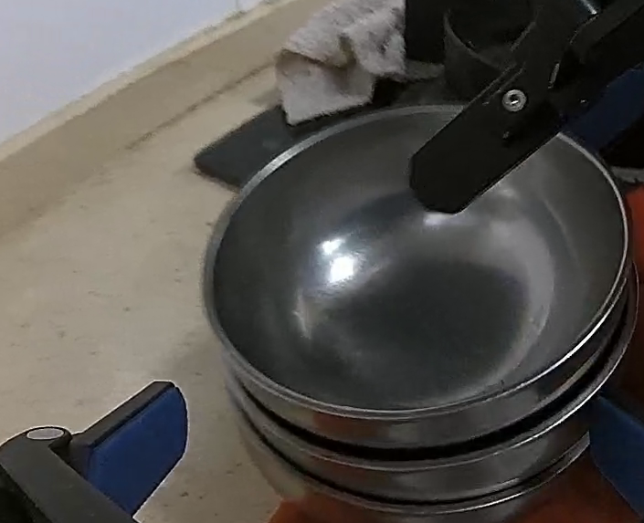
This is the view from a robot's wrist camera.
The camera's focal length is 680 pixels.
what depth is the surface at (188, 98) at Estimated at 0.449 m.
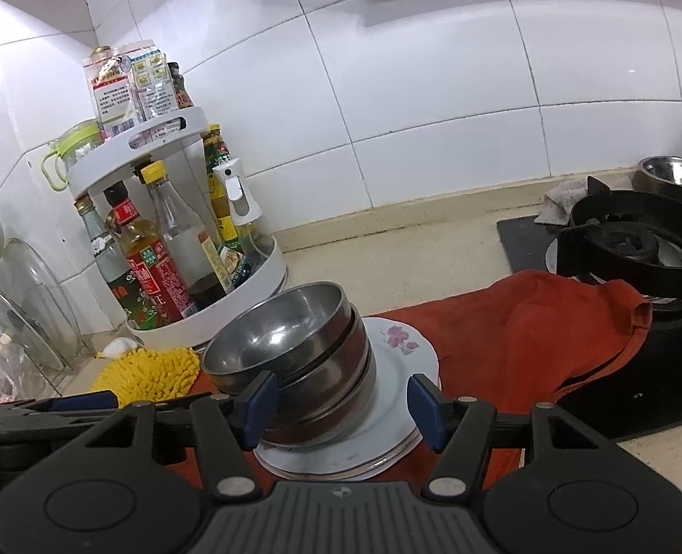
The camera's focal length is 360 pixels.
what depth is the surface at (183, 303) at Estimated at 0.476 m.
